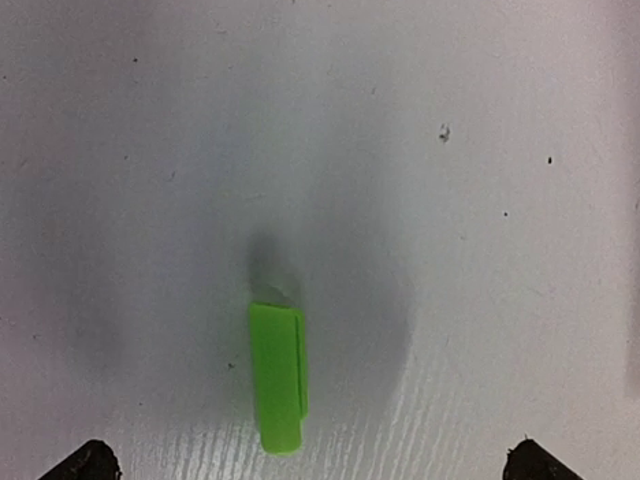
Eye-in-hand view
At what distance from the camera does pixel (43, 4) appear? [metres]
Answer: Looks like 0.095 metres.
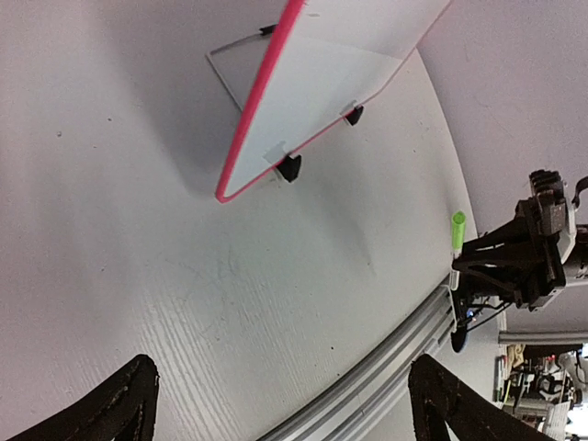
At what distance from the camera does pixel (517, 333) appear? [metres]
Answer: Looks like 0.650 metres.
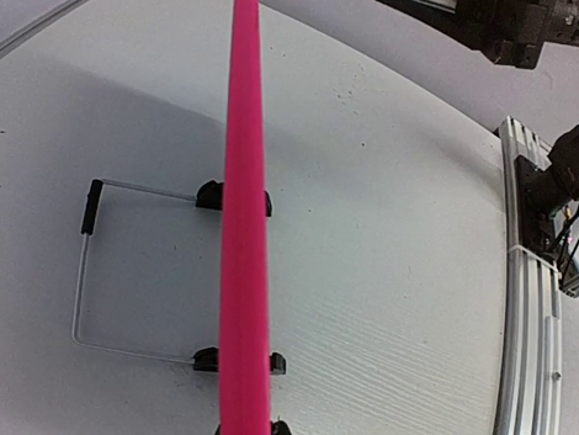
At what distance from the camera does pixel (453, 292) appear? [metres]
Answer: Looks like 0.452 metres.
